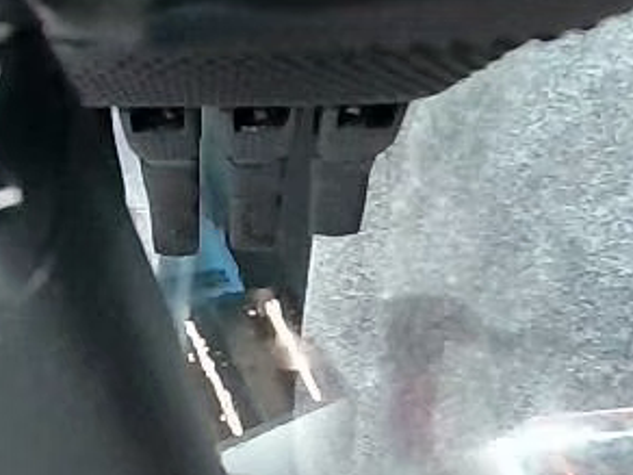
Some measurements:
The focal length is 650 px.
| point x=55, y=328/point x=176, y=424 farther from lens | point x=176, y=424 |
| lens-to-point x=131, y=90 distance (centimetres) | 7.2 |
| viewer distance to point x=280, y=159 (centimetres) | 12.4 |
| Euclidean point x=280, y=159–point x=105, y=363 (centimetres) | 5.8 |
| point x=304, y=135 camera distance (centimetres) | 13.5 |
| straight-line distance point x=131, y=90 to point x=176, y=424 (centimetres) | 5.1 |
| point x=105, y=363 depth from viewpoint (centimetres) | 8.0 |
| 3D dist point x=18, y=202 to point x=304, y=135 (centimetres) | 7.9 |
